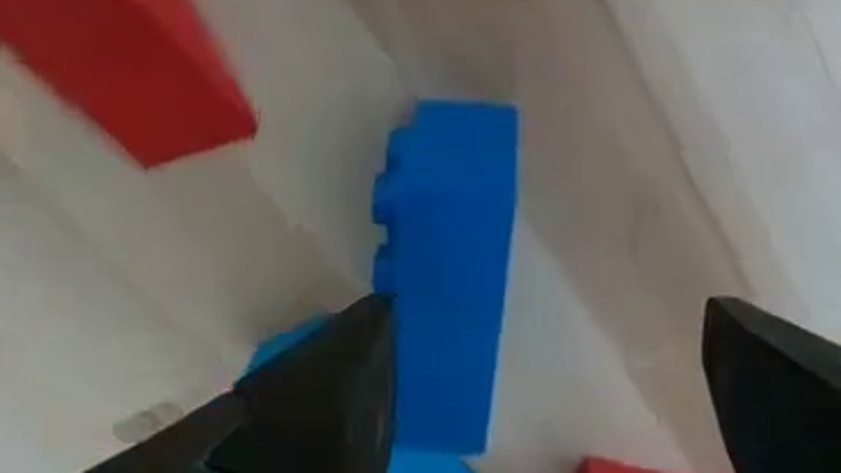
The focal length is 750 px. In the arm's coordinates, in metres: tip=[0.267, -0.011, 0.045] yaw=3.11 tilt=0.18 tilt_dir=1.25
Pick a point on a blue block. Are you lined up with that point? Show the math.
Blue block: pixel (444, 195)
Spot straight below the gripper: (552, 162)
Error right in the picture ≈ -0.018 m
Error up in the picture ≈ 0.009 m (measured parallel to the ground, though from here the point appears below the landing spot)
Picture right, in the arm's axes = (cos(yaw), sin(yaw)) = (cos(3.11), sin(3.11)) = (-1.000, 0.032)
Picture up, in the arm's axes = (-sin(yaw), cos(yaw)) = (-0.032, -1.000)
Move = error right * picture right + error up * picture up = -0.018 * (-1.000, 0.032) + 0.009 * (-0.032, -1.000) = (0.018, -0.010) m
New position = tip + move = (0.267, -0.011) + (0.018, -0.010) = (0.285, -0.021) m
Distance to move = sqrt(0.018^2 + (-0.010)^2) = 0.021 m
Lined up (within 0.02 m)? 0.021 >= 0.02, so no
